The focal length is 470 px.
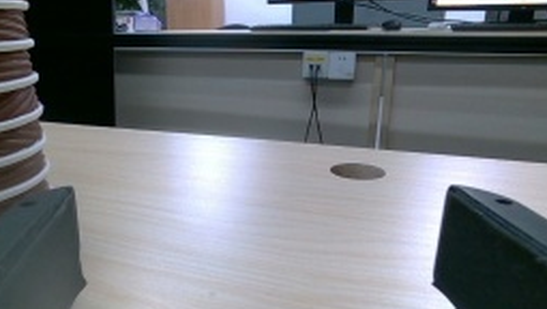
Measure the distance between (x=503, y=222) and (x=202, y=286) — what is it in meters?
0.185

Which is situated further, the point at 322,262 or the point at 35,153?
the point at 322,262

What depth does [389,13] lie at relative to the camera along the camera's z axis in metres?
1.884

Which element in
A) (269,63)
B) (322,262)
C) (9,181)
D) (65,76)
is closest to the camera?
(9,181)

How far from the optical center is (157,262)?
10.50 inches

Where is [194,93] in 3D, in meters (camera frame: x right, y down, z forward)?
(-0.300, -0.227, 1.740)

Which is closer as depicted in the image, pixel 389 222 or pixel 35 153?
pixel 35 153

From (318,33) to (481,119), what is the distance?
56.6 cm

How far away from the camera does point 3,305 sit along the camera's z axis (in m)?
0.063

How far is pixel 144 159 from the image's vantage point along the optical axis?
46.9cm

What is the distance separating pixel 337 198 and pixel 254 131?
1.351m

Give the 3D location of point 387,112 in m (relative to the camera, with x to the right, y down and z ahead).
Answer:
(0.365, -0.134, 1.587)

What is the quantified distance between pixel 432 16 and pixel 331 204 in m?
1.668

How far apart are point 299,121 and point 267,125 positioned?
11.8 centimetres

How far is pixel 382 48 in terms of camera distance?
4.990ft

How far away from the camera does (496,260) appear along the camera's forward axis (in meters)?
0.085

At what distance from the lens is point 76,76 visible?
140.4cm

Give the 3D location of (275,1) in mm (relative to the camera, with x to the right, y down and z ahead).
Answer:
(2, -612, 1920)

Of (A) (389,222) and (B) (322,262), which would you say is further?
(A) (389,222)

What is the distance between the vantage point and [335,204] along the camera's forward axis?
0.362m

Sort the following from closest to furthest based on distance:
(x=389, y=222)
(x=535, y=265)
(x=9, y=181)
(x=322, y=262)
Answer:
(x=535, y=265) → (x=9, y=181) → (x=322, y=262) → (x=389, y=222)

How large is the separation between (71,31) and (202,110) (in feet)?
1.818

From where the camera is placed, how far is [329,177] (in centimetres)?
42.5
